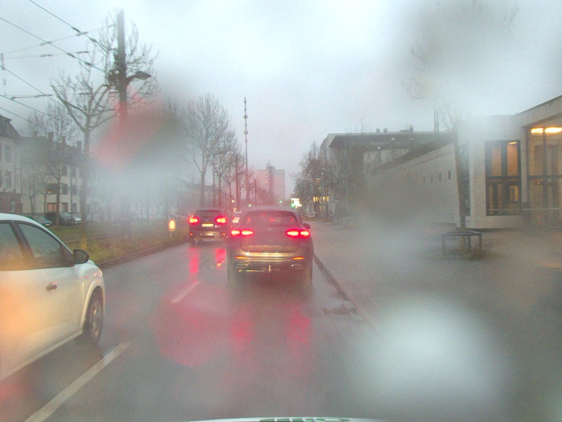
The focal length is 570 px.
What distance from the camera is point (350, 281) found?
39.3 feet

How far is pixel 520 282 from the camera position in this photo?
10.5m

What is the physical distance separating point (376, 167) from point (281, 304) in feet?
128

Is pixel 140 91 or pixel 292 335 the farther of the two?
pixel 140 91

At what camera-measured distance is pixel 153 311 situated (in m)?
8.62

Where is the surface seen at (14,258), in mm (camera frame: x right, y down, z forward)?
(-2126, 361, 4510)

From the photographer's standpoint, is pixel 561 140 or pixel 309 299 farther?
pixel 561 140

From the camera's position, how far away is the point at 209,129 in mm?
40782

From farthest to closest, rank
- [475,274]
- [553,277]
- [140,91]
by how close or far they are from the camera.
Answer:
[140,91] > [475,274] > [553,277]

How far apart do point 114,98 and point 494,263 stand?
11.6 m

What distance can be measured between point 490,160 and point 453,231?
18.5m

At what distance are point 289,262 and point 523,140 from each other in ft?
70.2

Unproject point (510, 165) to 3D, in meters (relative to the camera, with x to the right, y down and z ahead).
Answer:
(11.61, -2.20, 28.75)

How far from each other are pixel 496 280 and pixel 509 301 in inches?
93.9

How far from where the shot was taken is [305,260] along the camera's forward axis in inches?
448

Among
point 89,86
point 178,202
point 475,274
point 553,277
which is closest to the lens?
point 553,277

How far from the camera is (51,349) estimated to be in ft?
16.3

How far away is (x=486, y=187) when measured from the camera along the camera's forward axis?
1123 inches

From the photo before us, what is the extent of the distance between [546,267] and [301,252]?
555cm

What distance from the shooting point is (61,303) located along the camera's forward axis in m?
5.33

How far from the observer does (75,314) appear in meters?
5.65

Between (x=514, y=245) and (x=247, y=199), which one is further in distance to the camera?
(x=514, y=245)

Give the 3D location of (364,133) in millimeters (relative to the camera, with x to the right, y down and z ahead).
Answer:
(6404, -5680, 43491)
